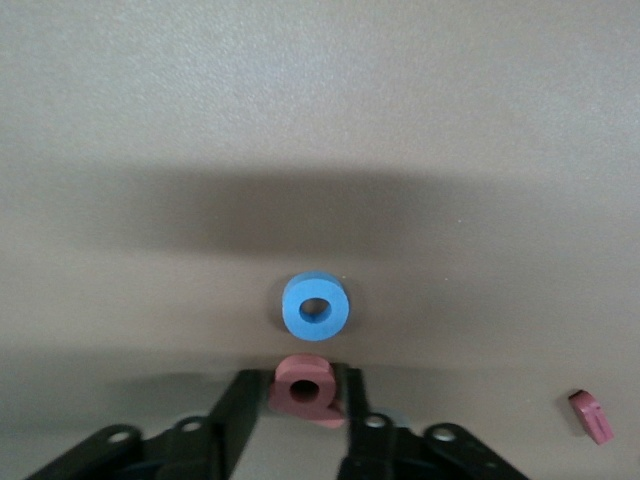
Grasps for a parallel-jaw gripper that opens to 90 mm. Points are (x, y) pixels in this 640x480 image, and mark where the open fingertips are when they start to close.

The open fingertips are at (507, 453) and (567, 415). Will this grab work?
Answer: No

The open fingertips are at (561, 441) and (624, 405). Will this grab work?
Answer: Yes

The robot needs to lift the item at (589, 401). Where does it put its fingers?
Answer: [[557, 432], [620, 398]]

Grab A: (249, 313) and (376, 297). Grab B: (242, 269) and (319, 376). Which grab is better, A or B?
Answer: A

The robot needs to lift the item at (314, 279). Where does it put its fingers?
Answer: [[253, 315], [373, 290]]

